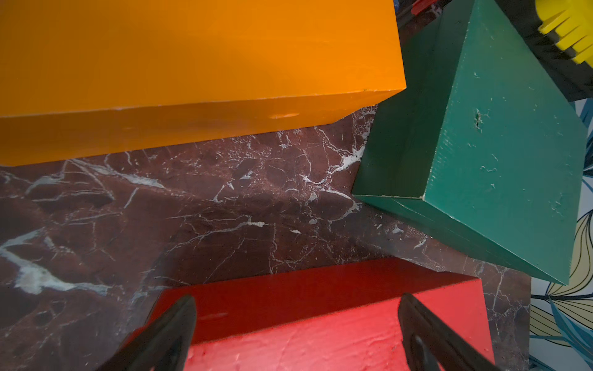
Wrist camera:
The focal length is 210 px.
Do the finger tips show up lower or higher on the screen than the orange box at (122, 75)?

lower

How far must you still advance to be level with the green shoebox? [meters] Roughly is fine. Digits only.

0.15

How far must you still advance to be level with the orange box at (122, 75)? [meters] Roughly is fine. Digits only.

0.06

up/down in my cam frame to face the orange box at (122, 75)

up

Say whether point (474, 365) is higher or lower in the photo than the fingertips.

lower

